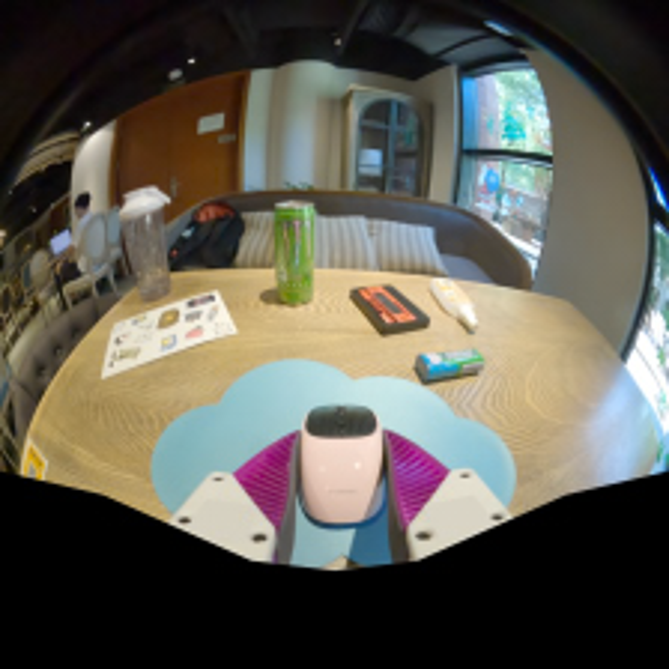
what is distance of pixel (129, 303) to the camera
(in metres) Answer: 0.40
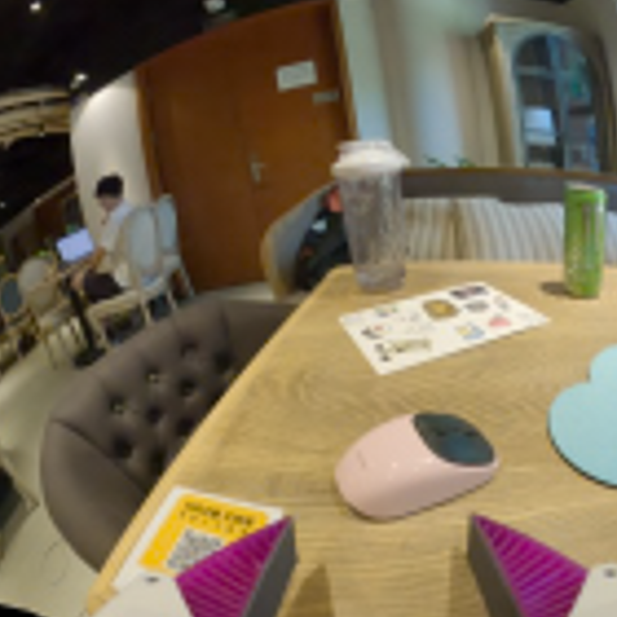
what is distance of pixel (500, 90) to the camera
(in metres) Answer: 2.10
